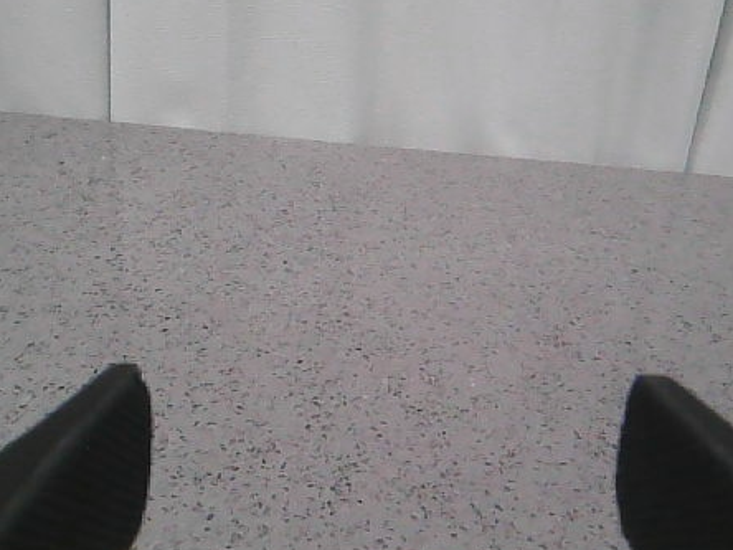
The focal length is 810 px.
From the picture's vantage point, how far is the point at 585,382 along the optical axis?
0.391 meters

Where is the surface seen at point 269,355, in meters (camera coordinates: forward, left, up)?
(0.384, 0.045, -0.037)

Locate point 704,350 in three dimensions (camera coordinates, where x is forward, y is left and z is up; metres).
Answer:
(0.422, -0.174, -0.039)

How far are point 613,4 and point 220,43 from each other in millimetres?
279

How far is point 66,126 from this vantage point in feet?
1.897

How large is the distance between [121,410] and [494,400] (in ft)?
0.945

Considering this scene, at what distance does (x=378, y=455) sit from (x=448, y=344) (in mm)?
85

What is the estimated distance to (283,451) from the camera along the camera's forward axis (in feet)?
1.102

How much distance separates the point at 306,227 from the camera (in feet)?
1.606

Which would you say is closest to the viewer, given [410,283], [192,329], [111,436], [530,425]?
[111,436]

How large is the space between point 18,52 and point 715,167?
0.521 meters

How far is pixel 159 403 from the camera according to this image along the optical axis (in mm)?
352

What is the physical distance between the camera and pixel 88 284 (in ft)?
1.378

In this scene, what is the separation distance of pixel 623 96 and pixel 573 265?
0.612ft

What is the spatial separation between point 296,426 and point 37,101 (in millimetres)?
366

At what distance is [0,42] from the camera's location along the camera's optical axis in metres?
0.560

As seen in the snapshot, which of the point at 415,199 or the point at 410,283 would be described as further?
the point at 415,199

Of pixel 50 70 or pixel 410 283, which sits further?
pixel 50 70

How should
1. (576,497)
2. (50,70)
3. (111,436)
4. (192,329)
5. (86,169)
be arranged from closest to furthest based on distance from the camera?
(111,436) → (576,497) → (192,329) → (86,169) → (50,70)

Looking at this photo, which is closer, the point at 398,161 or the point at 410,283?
the point at 410,283

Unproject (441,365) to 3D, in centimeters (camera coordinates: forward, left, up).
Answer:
(39.0, -3.6, -4.3)

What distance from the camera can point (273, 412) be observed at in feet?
1.163

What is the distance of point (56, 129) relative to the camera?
0.571 meters
